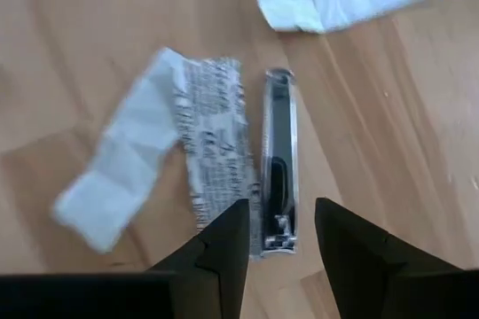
In real life, the shiny metal nail clipper is about 0.08 m long.
